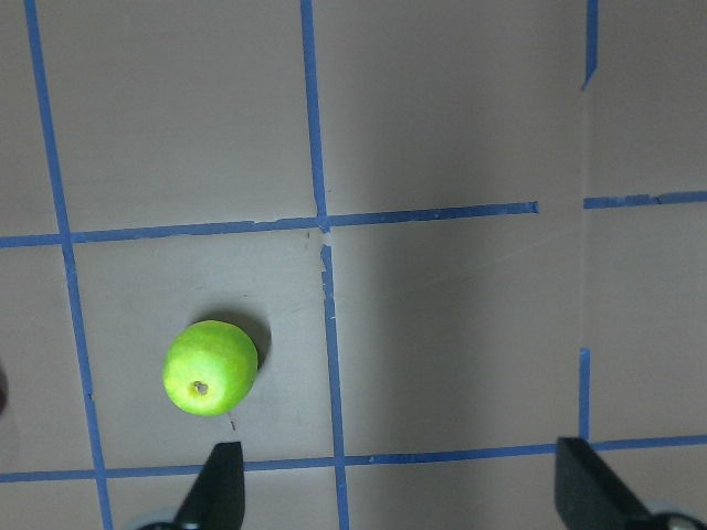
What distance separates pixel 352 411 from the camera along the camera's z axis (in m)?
0.500

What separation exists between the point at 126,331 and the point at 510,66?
16.79 inches

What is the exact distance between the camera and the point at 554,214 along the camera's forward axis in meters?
0.465

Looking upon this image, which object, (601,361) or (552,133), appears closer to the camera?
(552,133)

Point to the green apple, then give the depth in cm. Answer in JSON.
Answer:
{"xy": [210, 368], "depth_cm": 42.1}

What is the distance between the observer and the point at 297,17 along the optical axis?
0.439 m

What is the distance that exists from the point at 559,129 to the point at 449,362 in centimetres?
23.5

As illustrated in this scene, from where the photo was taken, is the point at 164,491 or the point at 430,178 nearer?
the point at 430,178

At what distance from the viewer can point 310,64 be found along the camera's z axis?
0.445 meters

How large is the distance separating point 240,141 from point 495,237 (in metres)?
0.246

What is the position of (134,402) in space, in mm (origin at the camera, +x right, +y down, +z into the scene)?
(-217, 132, 500)

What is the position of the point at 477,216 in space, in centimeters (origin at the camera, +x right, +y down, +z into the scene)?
(11.0, -4.6, 46.6)

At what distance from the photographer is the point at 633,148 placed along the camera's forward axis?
45.5 cm

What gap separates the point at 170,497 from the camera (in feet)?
1.695

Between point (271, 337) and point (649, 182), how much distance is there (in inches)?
14.72

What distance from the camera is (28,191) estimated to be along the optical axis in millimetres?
465

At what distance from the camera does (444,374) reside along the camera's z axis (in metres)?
0.492
